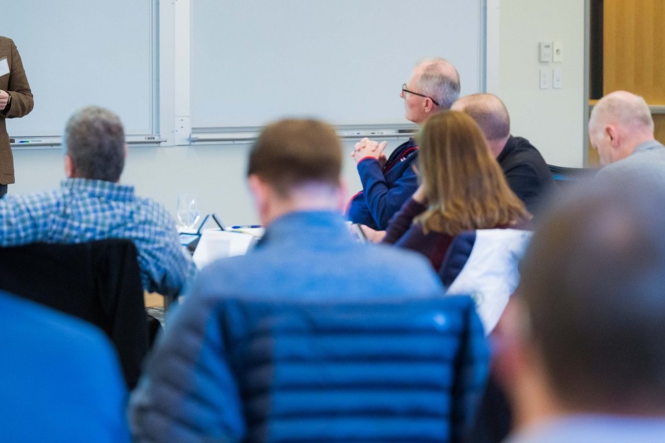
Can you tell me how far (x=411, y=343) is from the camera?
3.11 m

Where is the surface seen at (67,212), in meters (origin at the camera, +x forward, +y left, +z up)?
(5.57, 0.67, 0.02)

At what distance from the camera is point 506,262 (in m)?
5.49

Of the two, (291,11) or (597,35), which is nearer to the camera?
(291,11)

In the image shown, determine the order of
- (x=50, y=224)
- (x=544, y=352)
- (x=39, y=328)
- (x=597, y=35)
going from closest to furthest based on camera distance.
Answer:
(x=544, y=352) → (x=39, y=328) → (x=50, y=224) → (x=597, y=35)

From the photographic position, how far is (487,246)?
5.47 m

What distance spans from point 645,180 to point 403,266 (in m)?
1.75

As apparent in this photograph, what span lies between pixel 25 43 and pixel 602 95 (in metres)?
6.44

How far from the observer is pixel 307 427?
2996mm

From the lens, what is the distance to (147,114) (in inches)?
534

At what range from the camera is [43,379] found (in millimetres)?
2648

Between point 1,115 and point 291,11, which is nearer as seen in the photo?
point 1,115

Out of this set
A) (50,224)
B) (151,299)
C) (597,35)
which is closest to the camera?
(50,224)

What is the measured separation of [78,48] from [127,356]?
7.96m

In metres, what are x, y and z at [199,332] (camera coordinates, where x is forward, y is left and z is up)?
(2.99, 0.18, -0.15)

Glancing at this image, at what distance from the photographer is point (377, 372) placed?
3.06 m

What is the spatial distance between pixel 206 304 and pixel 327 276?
0.42 meters

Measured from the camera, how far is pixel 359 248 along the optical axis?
3.55 metres

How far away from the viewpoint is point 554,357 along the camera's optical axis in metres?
1.46

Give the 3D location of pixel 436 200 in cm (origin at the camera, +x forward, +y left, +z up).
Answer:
(596, -28, 6)

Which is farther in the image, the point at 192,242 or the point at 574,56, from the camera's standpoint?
the point at 574,56

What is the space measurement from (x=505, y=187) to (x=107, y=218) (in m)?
1.14

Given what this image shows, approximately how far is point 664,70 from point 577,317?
52.5 ft
